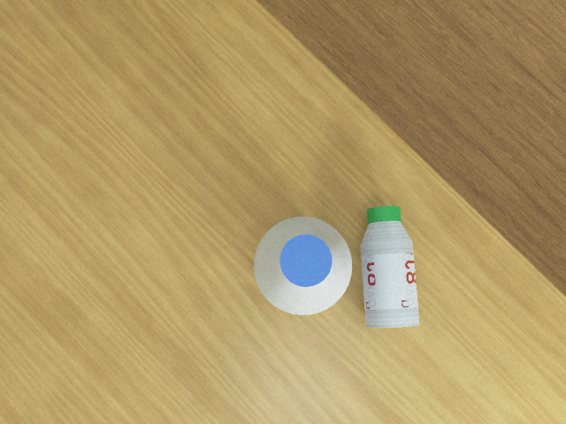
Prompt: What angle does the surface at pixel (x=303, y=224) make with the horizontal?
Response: about 63°

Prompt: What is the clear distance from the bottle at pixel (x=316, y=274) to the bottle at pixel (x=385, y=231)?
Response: about 2.2 cm

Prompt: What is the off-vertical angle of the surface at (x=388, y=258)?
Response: about 83°

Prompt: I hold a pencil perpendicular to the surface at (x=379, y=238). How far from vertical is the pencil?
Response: about 34°

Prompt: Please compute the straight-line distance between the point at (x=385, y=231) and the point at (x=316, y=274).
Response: about 17.3 cm

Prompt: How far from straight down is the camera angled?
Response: about 8°

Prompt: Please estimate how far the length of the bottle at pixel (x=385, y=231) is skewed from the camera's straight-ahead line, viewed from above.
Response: about 1°

